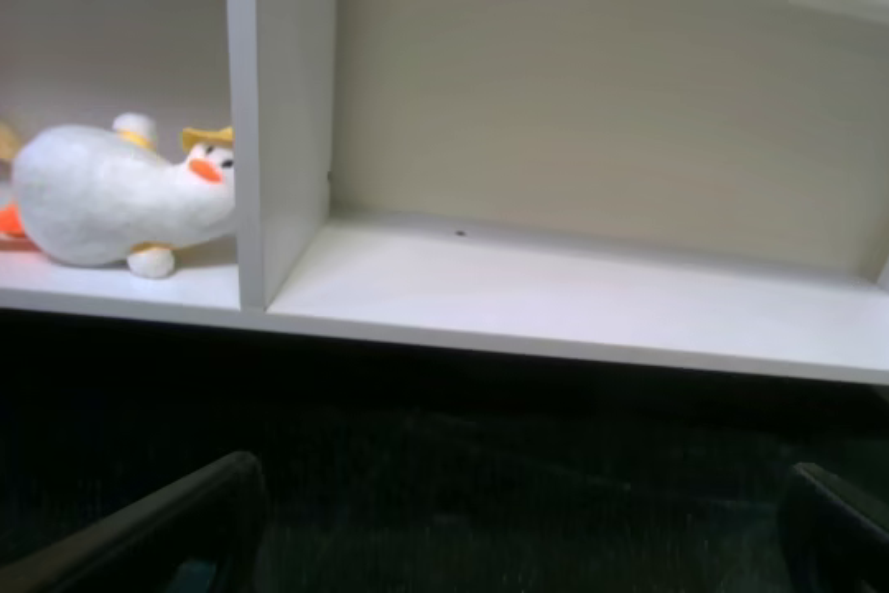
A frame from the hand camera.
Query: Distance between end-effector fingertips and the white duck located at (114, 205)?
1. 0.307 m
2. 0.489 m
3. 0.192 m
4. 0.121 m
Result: 1
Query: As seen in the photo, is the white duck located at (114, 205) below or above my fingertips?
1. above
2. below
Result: 1
